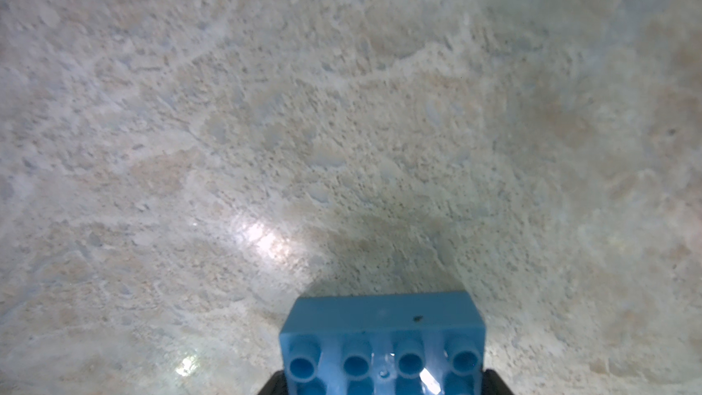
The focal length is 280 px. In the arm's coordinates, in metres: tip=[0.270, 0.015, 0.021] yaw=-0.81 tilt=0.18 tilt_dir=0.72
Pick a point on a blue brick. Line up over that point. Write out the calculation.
Blue brick: pixel (381, 326)
Spot straight below the gripper: (385, 381)
Offset right in the picture ≈ -0.001 m
Offset up in the picture ≈ 0.023 m
Picture right, in the arm's axes = (cos(yaw), sin(yaw)) = (cos(-0.81), sin(-0.81)) = (0.689, -0.724)
Picture up, in the arm's axes = (-sin(yaw), cos(yaw)) = (0.724, 0.689)
Move = offset right × picture right + offset up × picture up = -0.001 × (0.689, -0.724) + 0.023 × (0.724, 0.689) = (0.016, 0.017) m
New position = tip + move = (0.270, 0.015) + (0.016, 0.017) = (0.286, 0.032) m
Length of the move = √(0.016² + 0.017²) = 0.023 m
Already lined up (within 0.02 m)? 0.023 ≥ 0.02, so no
